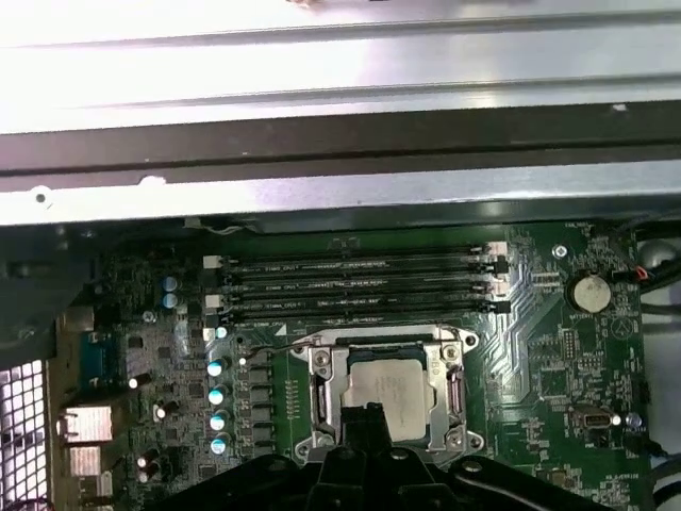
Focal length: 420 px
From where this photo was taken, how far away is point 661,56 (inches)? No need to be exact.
10 inches
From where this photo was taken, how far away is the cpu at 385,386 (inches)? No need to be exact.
9 inches
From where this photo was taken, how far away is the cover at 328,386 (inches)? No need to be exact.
9 inches
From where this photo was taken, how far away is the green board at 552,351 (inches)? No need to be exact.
9 inches
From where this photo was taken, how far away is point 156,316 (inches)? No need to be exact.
9 inches
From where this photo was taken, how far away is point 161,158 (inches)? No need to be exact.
3 inches
